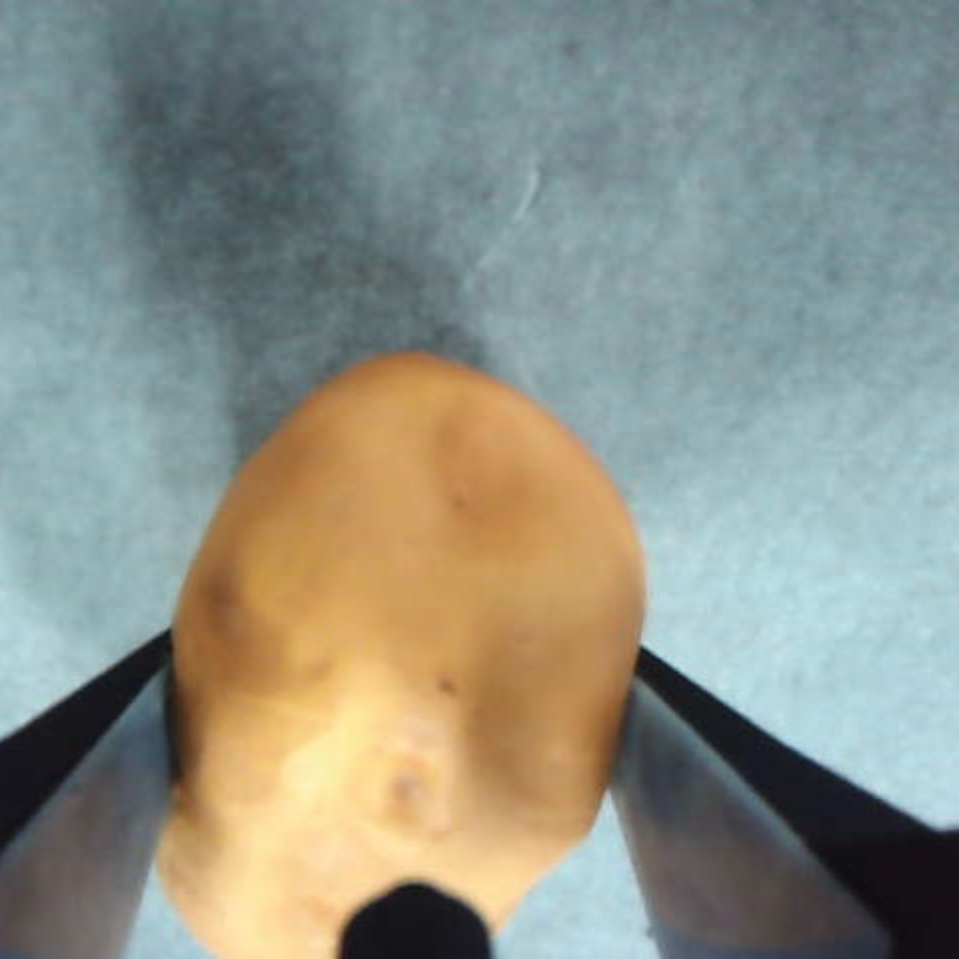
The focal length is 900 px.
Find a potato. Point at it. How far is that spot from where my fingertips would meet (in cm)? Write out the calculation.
Where the fingertips would meet: at (403, 650), depth ≈ 13.4 cm
Potato: at (412, 604), depth ≈ 9.5 cm
Ahead = object depth − fingertip depth = 9.5 − 13.4 = -3.9 cm
Right of the fingertips ≈ 0.1 cm
Down from the fingertips ≈ -1.2 cm
Total distance = √(ahead² + right² + down²) = √((-3.9)² + 0.1² + (-1.2)²) = 4.1 cm
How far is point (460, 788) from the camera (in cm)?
9.6
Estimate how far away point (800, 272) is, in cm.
13.7
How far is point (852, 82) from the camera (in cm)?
12.5
